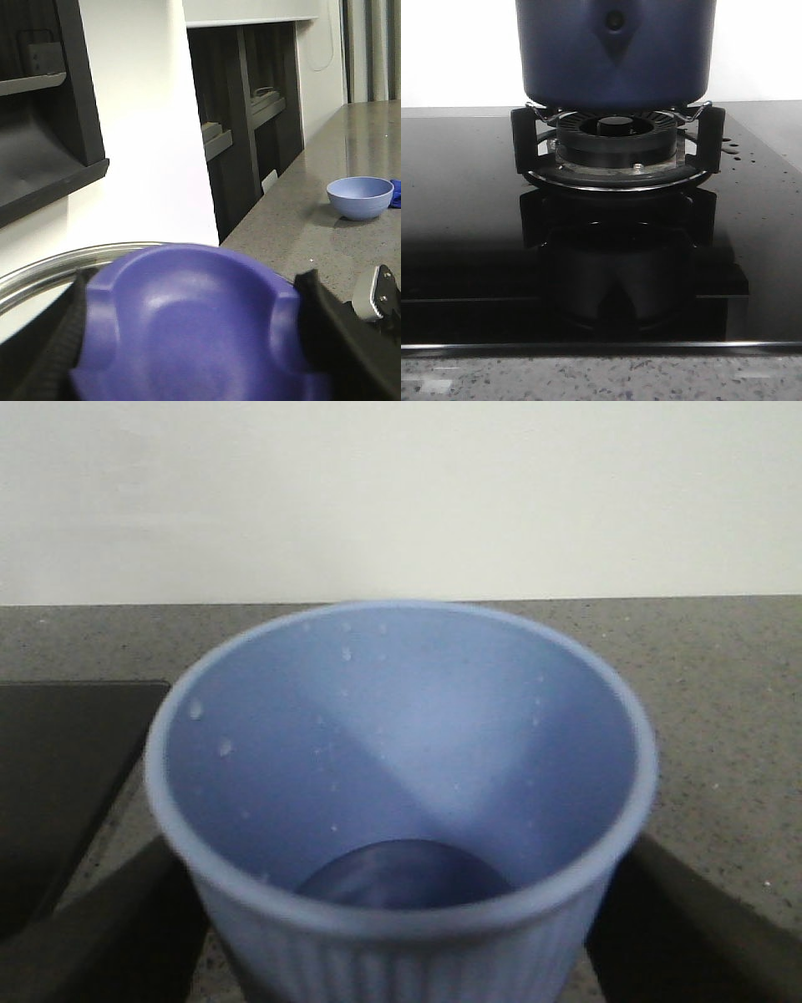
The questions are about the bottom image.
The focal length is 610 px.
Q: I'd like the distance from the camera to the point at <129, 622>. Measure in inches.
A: 15 inches
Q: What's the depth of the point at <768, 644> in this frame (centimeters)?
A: 36 centimeters
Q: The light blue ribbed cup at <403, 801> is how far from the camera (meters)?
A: 0.15 meters
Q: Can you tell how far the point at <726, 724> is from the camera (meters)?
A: 0.29 meters
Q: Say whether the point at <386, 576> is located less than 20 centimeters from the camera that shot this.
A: No
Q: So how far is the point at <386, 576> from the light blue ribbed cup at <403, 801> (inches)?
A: 10 inches
